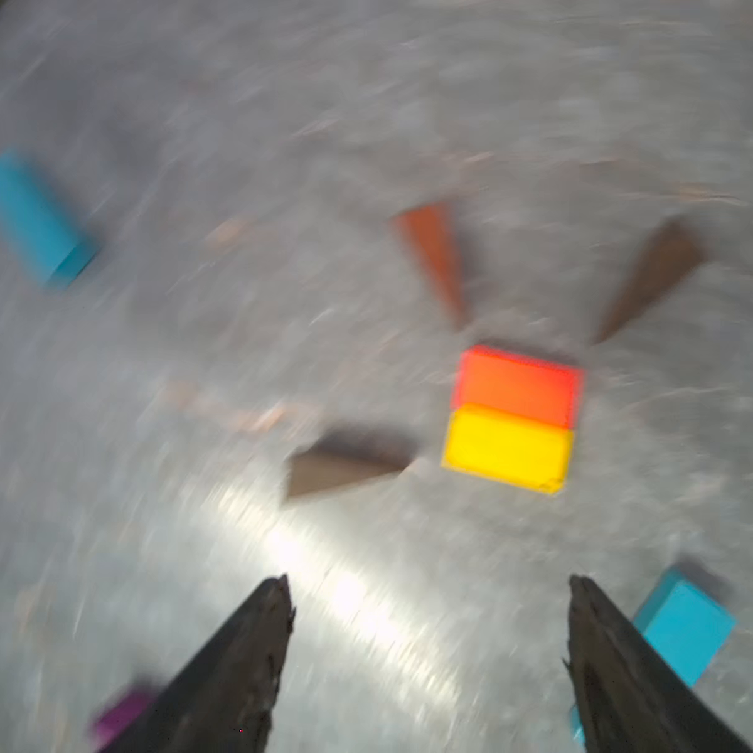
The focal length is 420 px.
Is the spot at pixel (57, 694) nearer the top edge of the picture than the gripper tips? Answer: no
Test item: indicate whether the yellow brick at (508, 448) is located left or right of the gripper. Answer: right
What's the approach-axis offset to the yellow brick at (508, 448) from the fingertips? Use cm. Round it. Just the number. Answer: 11
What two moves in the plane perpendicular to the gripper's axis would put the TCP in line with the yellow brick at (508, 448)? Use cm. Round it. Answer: 4 to the right, then 4 down
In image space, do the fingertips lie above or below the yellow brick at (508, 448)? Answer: below
